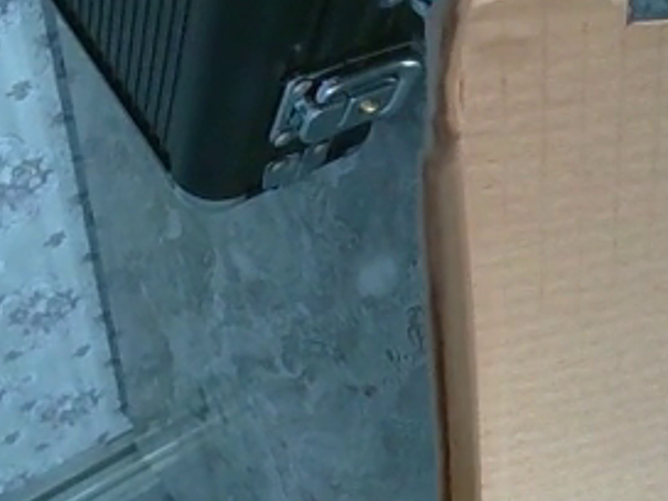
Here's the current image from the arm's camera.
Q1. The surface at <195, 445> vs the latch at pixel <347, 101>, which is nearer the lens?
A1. latch at pixel <347, 101>

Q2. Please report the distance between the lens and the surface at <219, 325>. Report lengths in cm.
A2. 50

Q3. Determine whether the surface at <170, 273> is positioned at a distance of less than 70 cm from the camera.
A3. yes

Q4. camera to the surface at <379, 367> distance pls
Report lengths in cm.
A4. 37

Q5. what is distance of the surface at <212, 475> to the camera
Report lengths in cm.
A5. 64

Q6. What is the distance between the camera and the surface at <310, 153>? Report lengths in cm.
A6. 27

